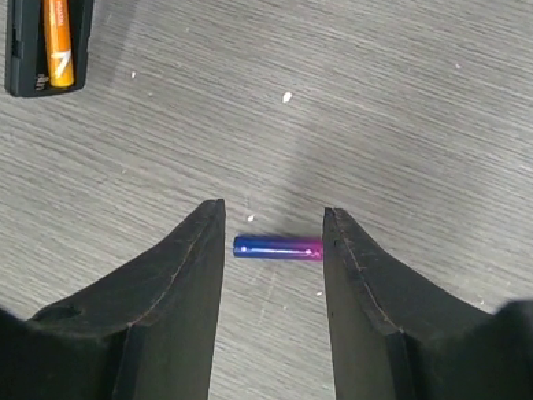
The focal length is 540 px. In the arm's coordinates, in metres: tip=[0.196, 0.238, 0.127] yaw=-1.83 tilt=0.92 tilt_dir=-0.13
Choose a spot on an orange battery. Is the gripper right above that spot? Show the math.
Orange battery: pixel (55, 7)
Where the gripper would land: (316, 200)
Offset right in the picture ~ -0.100 m
Offset up in the picture ~ 0.080 m
Picture right, in the arm's axes = (cos(yaw), sin(yaw)) = (cos(-1.83), sin(-1.83)) = (-0.256, -0.967)
Picture up, in the arm's axes = (-sin(yaw), cos(yaw)) = (0.967, -0.256)
Move = offset right * picture right + offset up * picture up = -0.100 * (-0.256, -0.967) + 0.080 * (0.967, -0.256) = (0.103, 0.076) m
New position = tip + move = (0.196, 0.238) + (0.103, 0.076) = (0.299, 0.314) m
Length of the move = sqrt(0.103**2 + 0.076**2) = 0.128 m
Lined up (within 0.02 m)? 0.128 >= 0.02, so no
